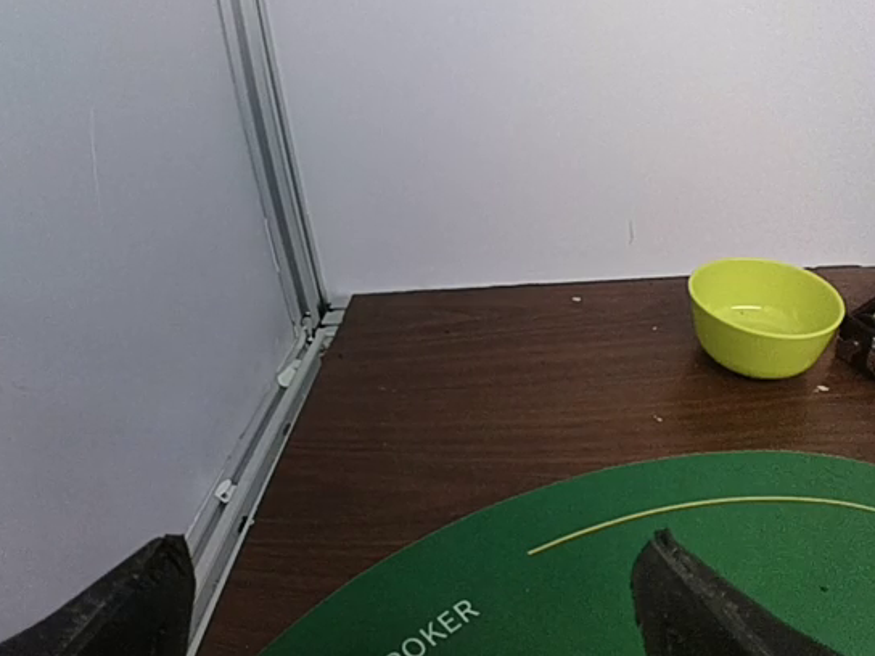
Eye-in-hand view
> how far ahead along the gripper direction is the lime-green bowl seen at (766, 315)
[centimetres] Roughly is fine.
25
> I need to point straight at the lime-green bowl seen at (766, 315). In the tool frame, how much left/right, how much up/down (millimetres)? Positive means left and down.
-263, 70
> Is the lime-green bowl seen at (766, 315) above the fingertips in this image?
yes
